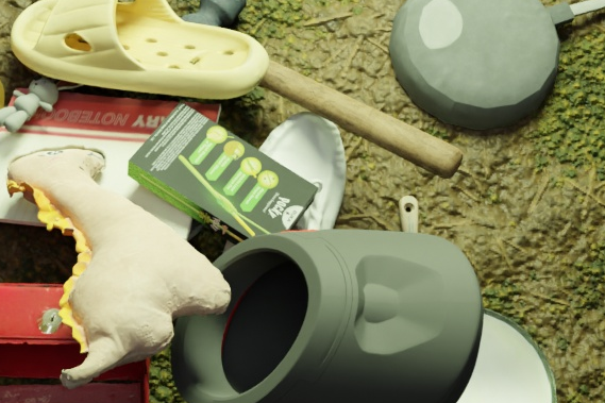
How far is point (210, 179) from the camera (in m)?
0.847
